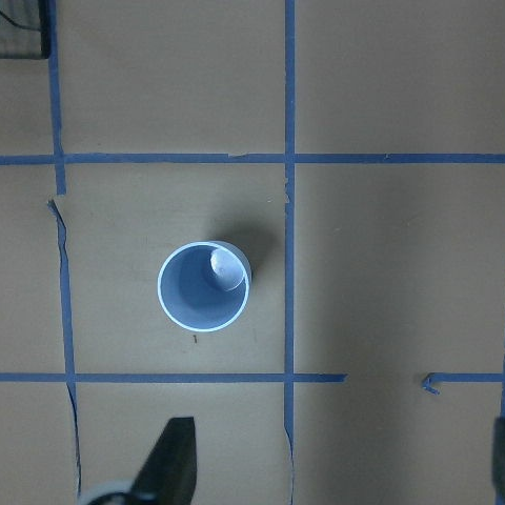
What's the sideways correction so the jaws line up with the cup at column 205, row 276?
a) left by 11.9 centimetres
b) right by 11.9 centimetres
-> a)
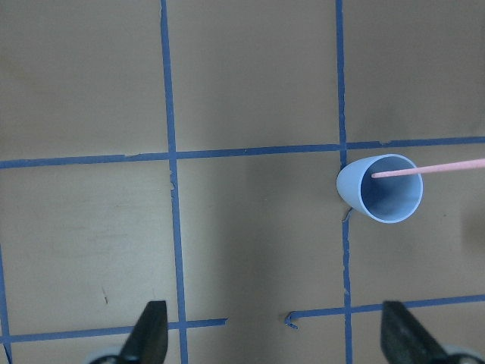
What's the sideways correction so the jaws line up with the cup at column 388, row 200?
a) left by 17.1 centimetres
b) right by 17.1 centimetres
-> b)
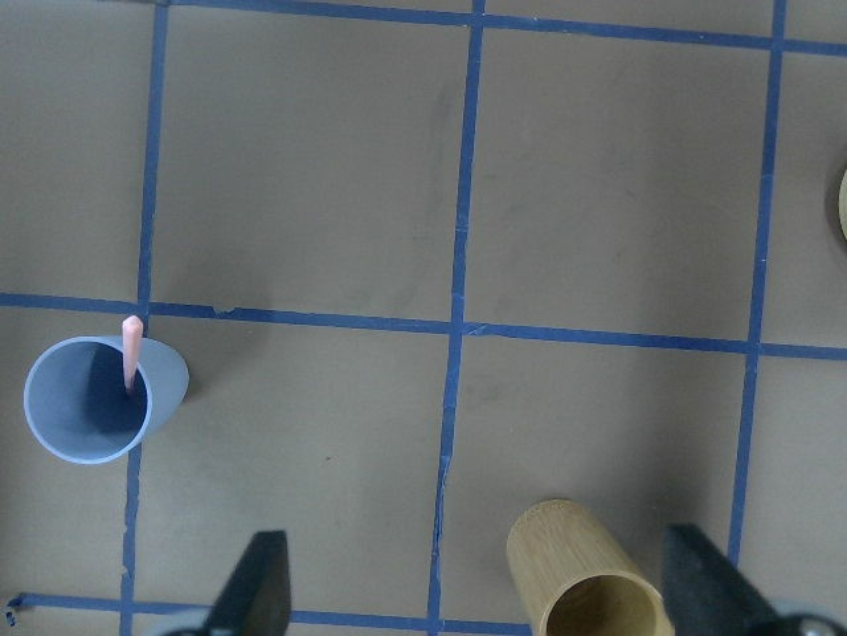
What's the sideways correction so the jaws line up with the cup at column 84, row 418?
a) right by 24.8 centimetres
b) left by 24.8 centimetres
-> b)
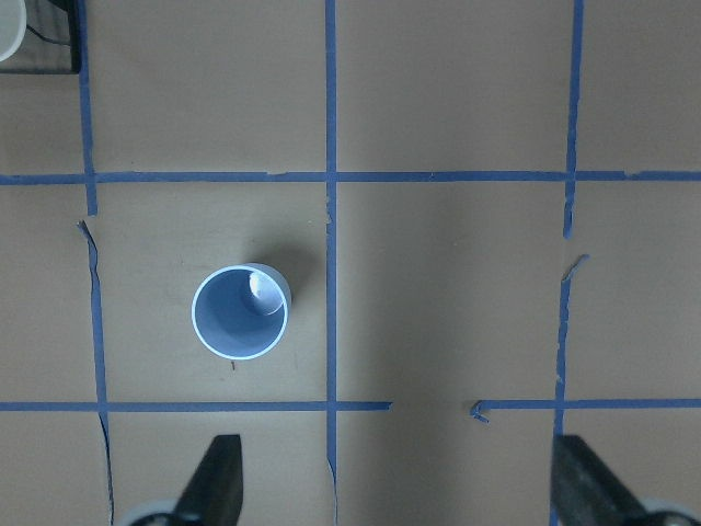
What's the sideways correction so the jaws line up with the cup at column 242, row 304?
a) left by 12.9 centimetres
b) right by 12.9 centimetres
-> a)
